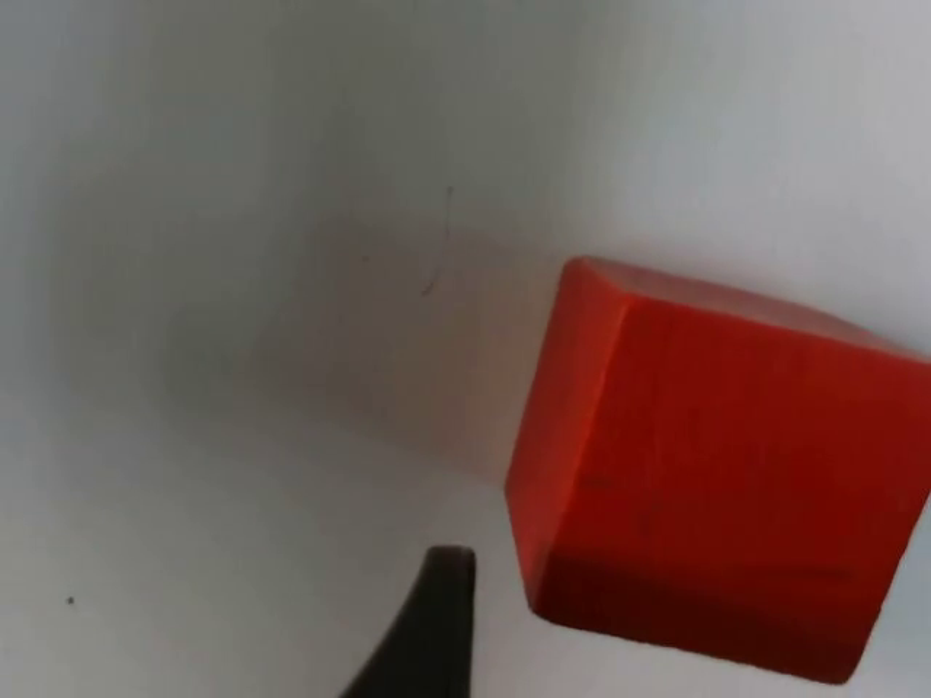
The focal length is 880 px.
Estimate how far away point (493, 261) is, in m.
0.167
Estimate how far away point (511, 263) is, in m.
0.167
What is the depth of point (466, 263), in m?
0.167
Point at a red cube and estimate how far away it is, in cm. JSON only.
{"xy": [719, 476], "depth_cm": 12.0}
